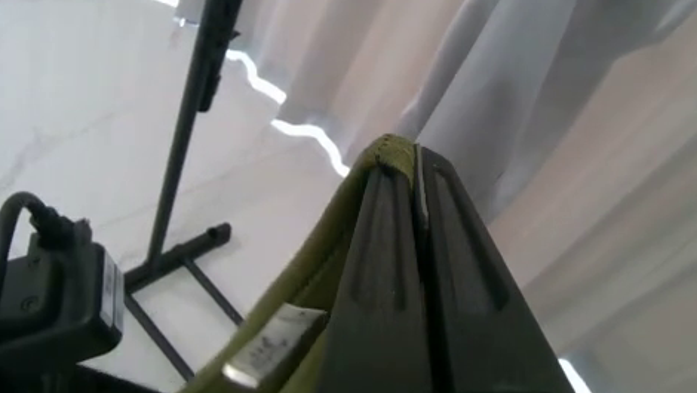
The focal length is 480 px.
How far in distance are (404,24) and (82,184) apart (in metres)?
0.80

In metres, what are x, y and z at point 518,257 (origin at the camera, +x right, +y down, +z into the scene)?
(0.420, 0.149, 1.176)

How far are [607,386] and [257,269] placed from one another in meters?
0.91

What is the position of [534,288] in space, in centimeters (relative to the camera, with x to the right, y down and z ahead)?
(46.3, 22.8, 118.4)

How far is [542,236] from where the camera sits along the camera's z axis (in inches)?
43.99

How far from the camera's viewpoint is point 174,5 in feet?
5.14

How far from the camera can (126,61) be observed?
1.35 m

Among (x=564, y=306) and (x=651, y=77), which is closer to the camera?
(x=651, y=77)

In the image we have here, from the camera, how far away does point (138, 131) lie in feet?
3.95

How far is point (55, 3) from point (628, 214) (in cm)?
160.8

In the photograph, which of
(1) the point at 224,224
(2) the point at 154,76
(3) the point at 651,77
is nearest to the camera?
(3) the point at 651,77

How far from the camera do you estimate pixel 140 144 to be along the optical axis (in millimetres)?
1177

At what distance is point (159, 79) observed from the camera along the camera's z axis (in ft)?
4.44

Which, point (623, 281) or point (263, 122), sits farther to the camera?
point (263, 122)

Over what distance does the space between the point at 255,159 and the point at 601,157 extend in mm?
844

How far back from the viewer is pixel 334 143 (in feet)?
4.67

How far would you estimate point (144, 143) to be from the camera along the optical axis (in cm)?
118.6

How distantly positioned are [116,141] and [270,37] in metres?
0.52

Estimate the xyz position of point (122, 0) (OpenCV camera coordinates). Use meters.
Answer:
(-0.719, -0.624, 1.524)

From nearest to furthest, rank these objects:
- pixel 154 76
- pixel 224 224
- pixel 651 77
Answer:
pixel 651 77, pixel 224 224, pixel 154 76

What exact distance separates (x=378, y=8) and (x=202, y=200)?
630 mm

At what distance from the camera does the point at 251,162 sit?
4.233ft
